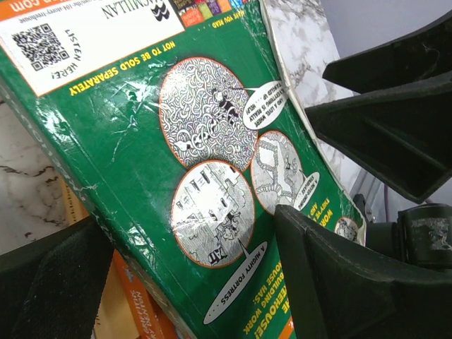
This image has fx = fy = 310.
required lateral move for the green book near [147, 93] - Left
depth to the green book - 11.6 cm
